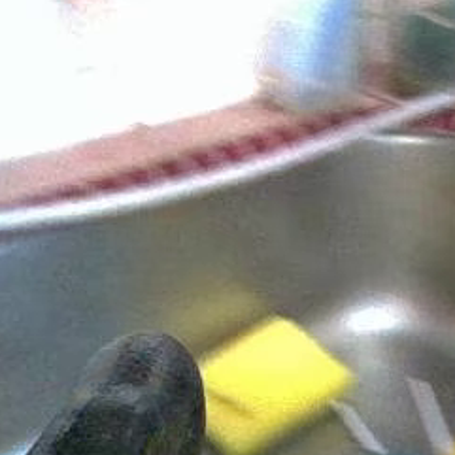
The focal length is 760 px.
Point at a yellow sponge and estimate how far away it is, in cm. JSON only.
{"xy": [267, 382], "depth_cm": 46.2}
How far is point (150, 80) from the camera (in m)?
0.467
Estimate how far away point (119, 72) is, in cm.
45.4
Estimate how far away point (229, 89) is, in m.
0.495
